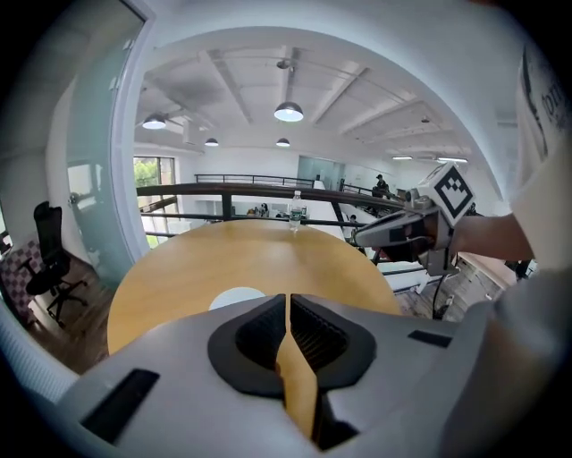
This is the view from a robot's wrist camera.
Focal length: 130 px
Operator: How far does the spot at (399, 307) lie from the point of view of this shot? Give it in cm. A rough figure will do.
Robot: 31
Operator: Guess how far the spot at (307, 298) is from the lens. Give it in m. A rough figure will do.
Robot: 0.10
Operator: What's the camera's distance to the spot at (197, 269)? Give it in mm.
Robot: 408
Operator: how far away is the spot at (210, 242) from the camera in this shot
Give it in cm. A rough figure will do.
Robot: 58
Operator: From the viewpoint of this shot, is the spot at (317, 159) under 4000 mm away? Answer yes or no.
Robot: no
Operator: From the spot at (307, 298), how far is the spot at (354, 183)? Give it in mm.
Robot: 7897
